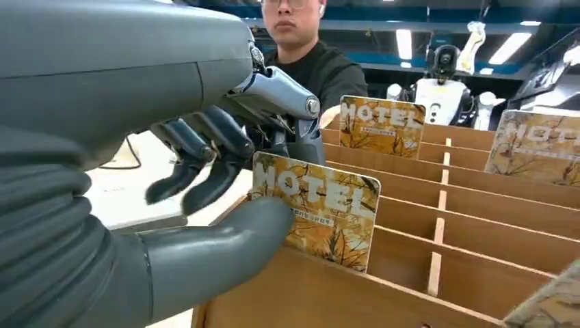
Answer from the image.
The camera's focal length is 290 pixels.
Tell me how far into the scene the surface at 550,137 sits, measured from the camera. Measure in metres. The camera is 0.168 m from the surface at 550,137.
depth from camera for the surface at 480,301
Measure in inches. 5.2 in, roughly.
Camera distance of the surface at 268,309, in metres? Roughly 0.144 m.
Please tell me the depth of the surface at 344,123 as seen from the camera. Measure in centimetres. Its depth is about 21.3 cm.
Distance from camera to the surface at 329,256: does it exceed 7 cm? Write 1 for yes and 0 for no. 1
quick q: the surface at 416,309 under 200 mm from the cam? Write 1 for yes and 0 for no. 1
